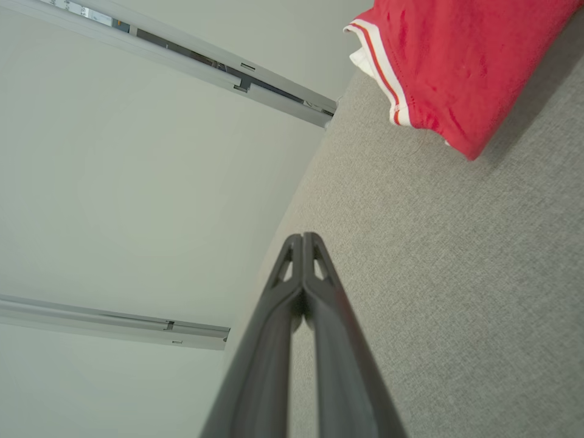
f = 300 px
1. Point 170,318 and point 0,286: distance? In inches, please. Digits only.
24.5
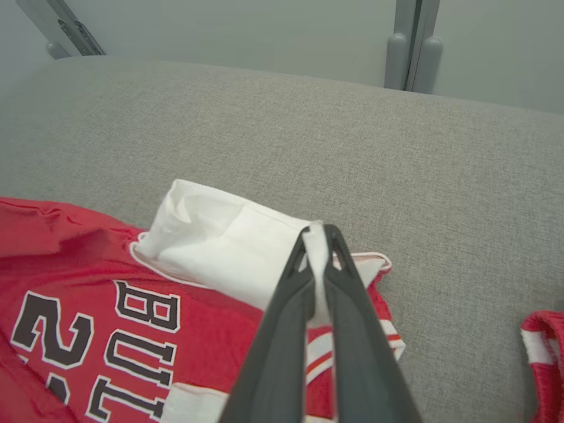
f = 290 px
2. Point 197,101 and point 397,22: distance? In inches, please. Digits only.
17.6
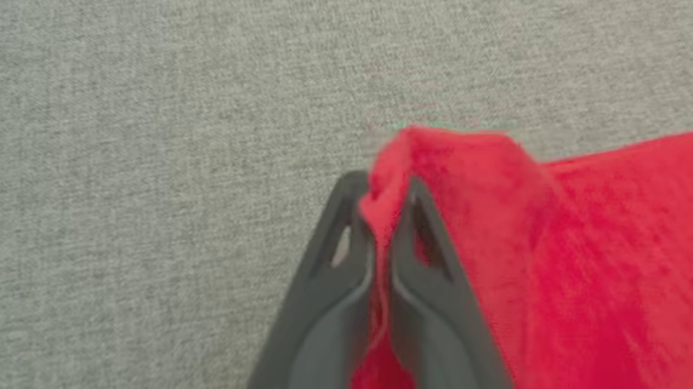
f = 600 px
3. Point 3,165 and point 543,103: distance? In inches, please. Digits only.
5.8
